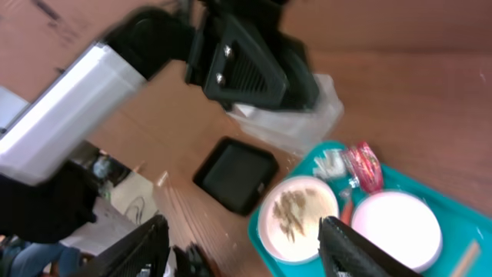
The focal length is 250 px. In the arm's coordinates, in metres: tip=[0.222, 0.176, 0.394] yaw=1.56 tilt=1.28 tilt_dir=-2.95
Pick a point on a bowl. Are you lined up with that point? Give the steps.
Bowl: pixel (396, 230)
Going straight down, the gripper lands: below the picture
Offset right in the picture ≈ 0.039 m
Offset up in the picture ≈ 0.136 m
Picture right, in the arm's axes = (cos(yaw), sin(yaw)) = (cos(1.56), sin(1.56)) = (0.011, 1.000)
Picture up, in the arm's axes = (-sin(yaw), cos(yaw)) = (-1.000, 0.011)
Move = offset right × picture right + offset up × picture up = 0.039 × (0.011, 1.000) + 0.136 × (-1.000, 0.011) = (-0.136, 0.040) m
New position = tip + move = (0.222, 0.176) + (-0.136, 0.040) = (0.086, 0.216) m
Distance to move = √((-0.136)² + 0.040²) = 0.142 m
Lined up (within 0.02 m)? 0.142 ≥ 0.02, so no
